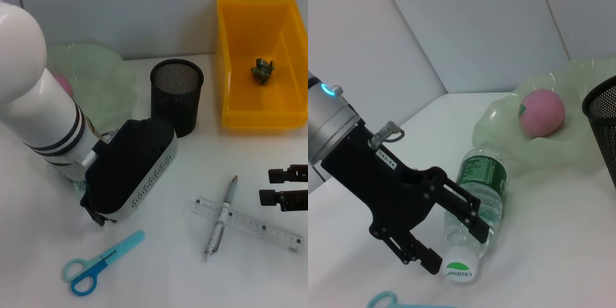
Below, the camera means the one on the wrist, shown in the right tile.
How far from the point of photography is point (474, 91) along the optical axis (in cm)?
88.3

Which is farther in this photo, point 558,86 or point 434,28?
point 434,28

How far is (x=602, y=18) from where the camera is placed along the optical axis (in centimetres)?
51.7

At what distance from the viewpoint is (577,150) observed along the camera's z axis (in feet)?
1.442

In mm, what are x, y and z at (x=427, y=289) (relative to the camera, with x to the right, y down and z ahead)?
(-36, 140, 402)

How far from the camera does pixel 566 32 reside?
1.892 ft

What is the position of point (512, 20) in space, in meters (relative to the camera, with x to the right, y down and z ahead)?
(0.082, -0.219, 0.642)

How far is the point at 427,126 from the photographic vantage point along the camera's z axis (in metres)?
0.839

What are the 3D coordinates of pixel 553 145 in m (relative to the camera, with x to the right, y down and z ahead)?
(0.100, -0.009, 0.427)

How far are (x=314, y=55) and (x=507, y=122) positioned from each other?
1.580 ft

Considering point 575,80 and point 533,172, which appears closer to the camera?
point 533,172

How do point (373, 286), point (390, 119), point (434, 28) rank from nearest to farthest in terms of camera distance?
point (373, 286), point (434, 28), point (390, 119)

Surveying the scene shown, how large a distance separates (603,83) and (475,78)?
1.655 feet

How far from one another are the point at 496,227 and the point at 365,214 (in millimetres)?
287

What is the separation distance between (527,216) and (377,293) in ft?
0.617

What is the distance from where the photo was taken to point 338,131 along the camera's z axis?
0.312 meters

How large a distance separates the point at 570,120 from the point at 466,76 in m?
0.374

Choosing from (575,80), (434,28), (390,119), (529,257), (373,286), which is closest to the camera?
(529,257)

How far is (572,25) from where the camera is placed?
560 millimetres

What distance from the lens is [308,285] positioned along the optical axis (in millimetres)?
524

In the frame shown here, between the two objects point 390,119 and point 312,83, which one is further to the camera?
point 390,119

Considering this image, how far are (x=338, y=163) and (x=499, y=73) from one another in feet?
1.652

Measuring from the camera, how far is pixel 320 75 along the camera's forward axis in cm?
84.0
